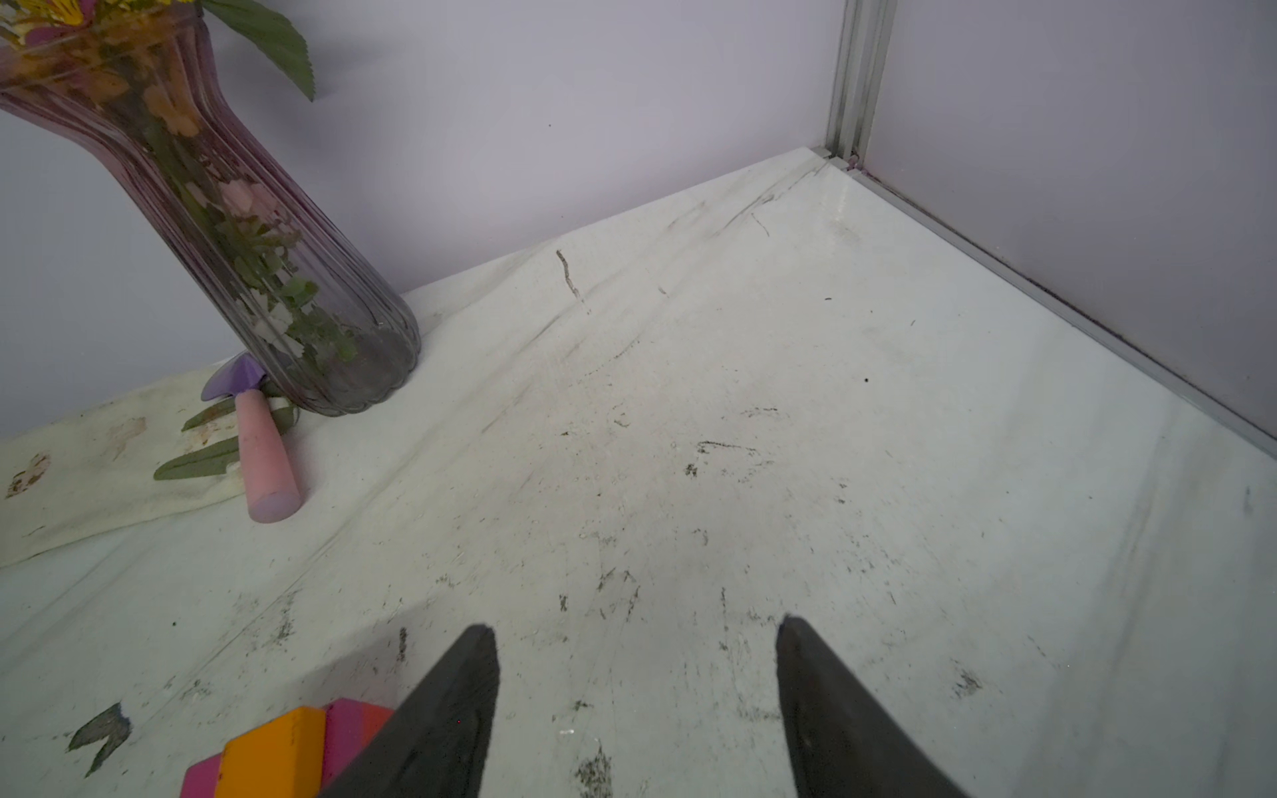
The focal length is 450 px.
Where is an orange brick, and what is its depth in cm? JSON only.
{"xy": [273, 760], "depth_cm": 15.6}
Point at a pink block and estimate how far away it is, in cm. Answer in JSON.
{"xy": [356, 719], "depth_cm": 17.9}
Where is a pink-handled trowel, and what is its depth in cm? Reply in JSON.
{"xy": [273, 494], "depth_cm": 27.1}
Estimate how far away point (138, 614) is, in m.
0.262
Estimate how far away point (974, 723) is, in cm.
17.6
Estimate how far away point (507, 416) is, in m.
0.308
